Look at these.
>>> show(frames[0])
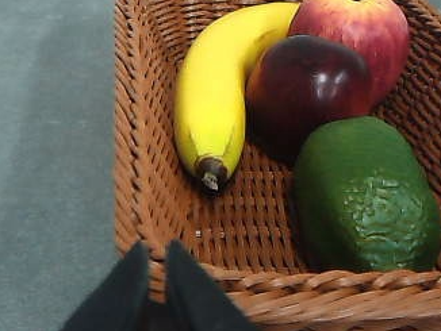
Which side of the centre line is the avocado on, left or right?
right

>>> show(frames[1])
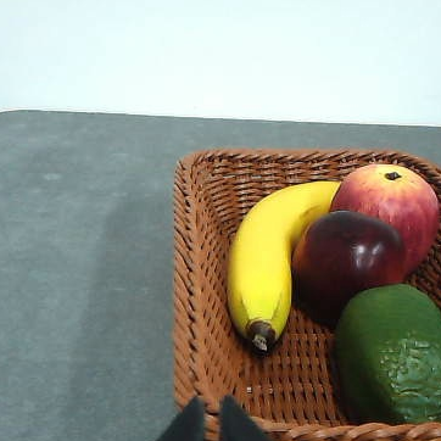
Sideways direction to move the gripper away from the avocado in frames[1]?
left

